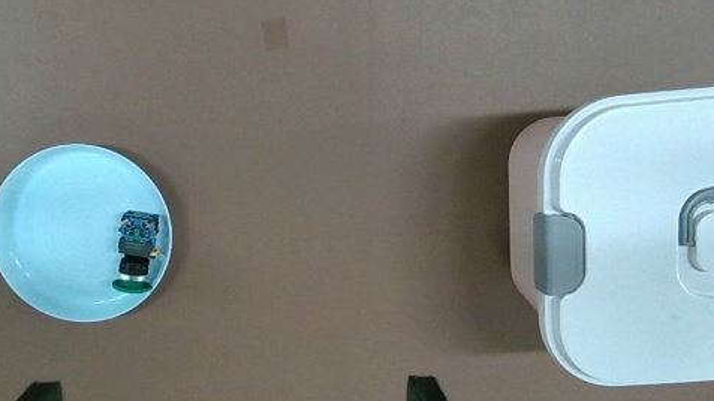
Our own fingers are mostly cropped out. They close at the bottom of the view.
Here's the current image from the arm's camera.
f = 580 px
<question>how far forward must the claw go to be level with the switch located at (138, 247)
(in cm) A rough figure will do.</question>
<answer>about 41 centimeters</answer>
<question>Would the gripper have to move left or right to meet the switch located at (138, 247)?</question>
<answer>left</answer>
